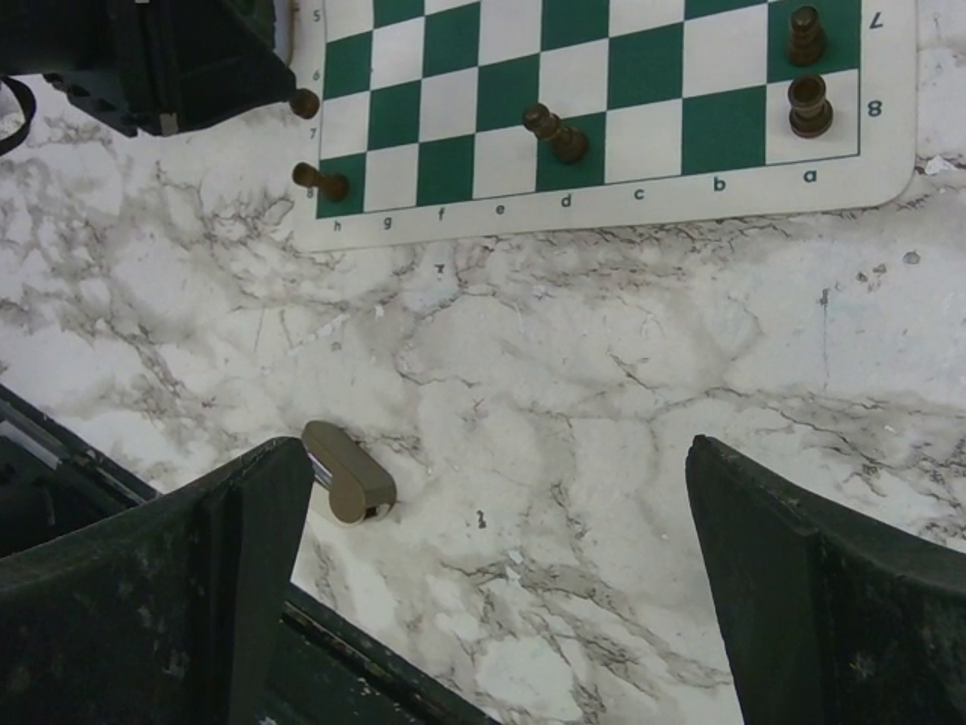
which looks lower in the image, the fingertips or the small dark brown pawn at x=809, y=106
In the image, the fingertips appear lower than the small dark brown pawn at x=809, y=106.
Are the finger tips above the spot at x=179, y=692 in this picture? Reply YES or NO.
YES.
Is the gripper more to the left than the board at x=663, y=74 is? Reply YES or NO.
YES.
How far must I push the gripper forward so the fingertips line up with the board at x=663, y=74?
222 mm in the pointing direction.
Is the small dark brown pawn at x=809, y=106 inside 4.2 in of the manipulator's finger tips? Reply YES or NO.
NO.
